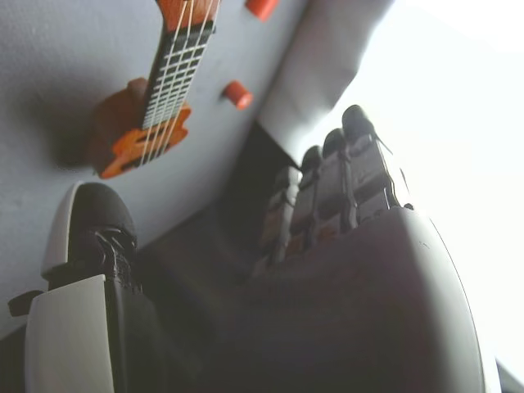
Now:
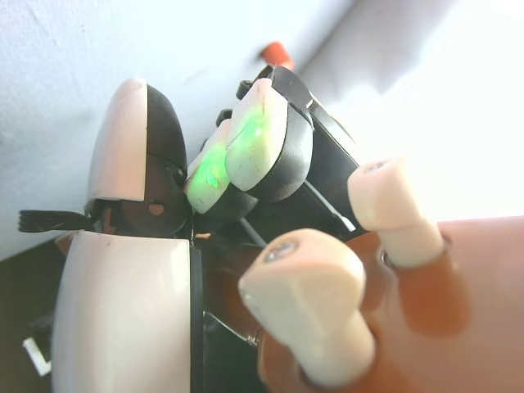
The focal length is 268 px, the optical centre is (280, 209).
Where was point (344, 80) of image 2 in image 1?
[300, 101]
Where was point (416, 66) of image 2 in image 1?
[354, 76]
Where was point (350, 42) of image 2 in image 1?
[297, 70]
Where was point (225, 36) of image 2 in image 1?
[190, 87]
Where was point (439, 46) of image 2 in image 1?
[367, 56]
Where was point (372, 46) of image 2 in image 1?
[315, 69]
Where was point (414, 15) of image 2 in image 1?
[341, 37]
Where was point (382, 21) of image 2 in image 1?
[318, 48]
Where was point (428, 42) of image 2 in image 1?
[357, 55]
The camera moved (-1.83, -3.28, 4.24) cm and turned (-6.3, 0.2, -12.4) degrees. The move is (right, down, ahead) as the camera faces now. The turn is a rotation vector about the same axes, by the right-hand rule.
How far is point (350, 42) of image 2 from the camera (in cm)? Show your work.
In image 1: (297, 70)
Lens distortion: small
Without the rotation = (297, 70) rotated by (6.3, -0.2, 12.4) degrees = (332, 38)
Parallax in x = 332 - 350 = -18 px
Pixels from centre = 332 - 280 = 52 px
Depth = (focal length * move right - pixels from centre * move ahead) / parallax = (268 * (-1.83) - 52 * 4.24) / (-18) = (-490.44 - 220.48) / (-18) = -710.92 / (-18) = 39.5 cm
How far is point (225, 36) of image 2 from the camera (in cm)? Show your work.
In image 1: (190, 87)
Lens distortion: small
Without the rotation = (190, 87) rotated by (6.3, -0.2, 12.4) degrees = (217, 31)
Parallax in x = 217 - 225 = -8 px, too small to triangulate
Depth ~ 29.0 cm
